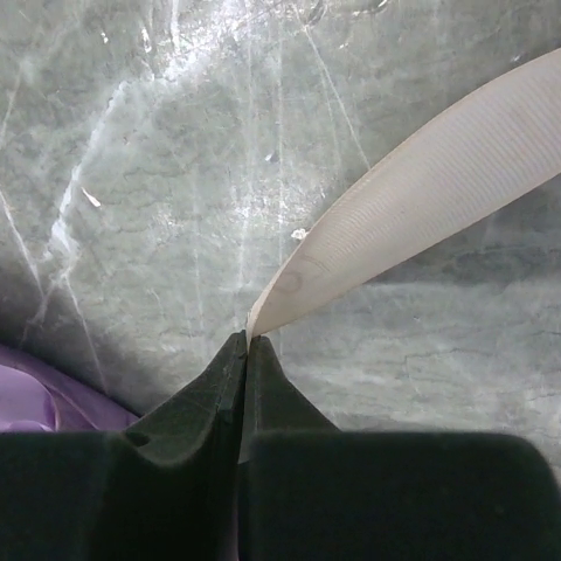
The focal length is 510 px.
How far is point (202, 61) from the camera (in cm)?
12.5
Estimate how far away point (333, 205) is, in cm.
13.5
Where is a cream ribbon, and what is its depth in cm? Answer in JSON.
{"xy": [489, 140], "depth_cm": 10.5}
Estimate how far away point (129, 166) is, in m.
0.158
